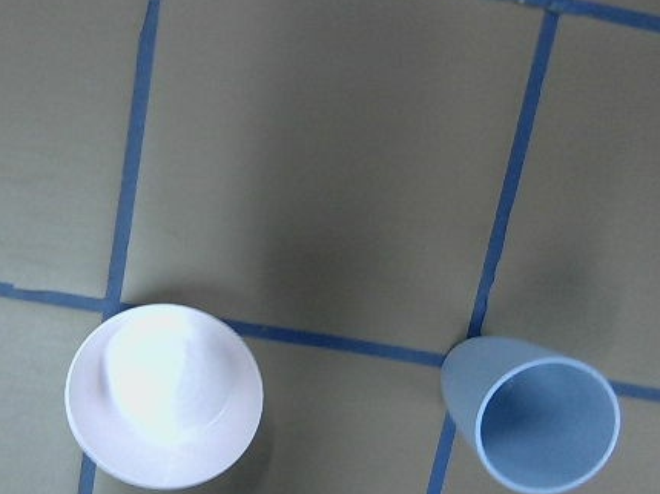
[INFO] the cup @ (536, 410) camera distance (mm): 447
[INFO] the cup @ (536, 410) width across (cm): 10.2
